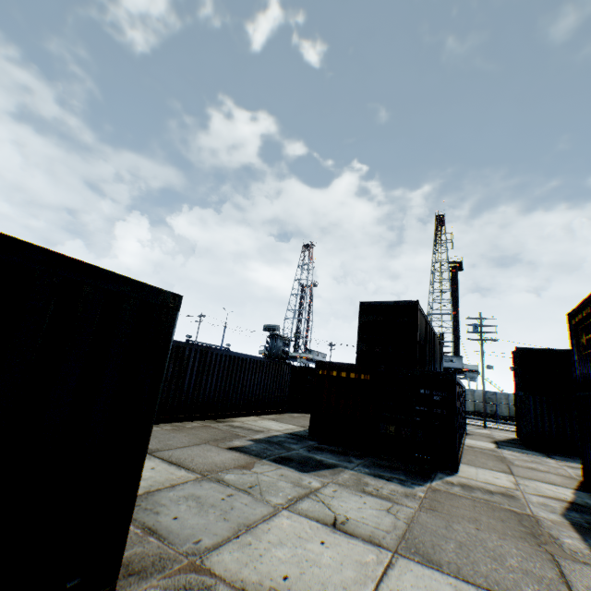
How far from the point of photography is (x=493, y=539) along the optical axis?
16.5 ft

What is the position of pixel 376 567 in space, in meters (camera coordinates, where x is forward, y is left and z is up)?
(3.84, -1.05, -3.53)

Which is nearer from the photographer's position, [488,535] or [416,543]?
[416,543]

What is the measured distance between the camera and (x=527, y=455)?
13836mm

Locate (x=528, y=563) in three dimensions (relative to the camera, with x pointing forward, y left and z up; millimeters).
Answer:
(4398, -3471, -3993)

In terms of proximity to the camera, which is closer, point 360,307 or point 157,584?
point 157,584

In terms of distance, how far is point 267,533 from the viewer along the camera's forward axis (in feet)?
14.2

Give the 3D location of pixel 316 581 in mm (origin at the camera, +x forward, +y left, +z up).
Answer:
(3434, -241, -3321)

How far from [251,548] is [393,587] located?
1.79 meters

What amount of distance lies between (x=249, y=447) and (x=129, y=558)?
5823 mm

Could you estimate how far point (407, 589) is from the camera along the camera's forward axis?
3490mm

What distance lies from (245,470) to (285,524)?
250cm

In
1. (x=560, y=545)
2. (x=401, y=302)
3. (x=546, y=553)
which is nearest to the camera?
(x=546, y=553)

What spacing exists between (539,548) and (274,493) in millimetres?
4577

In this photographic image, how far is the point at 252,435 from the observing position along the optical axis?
1072cm

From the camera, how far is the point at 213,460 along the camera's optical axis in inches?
289

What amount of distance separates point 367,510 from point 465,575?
1.91 m

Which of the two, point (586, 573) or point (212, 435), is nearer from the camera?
point (586, 573)

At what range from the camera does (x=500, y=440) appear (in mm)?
18250

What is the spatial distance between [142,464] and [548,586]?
17.8 ft

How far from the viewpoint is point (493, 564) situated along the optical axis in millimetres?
4254

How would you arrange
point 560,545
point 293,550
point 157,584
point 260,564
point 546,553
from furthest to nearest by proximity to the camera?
point 560,545, point 546,553, point 293,550, point 260,564, point 157,584

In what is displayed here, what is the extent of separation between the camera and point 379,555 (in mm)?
4121
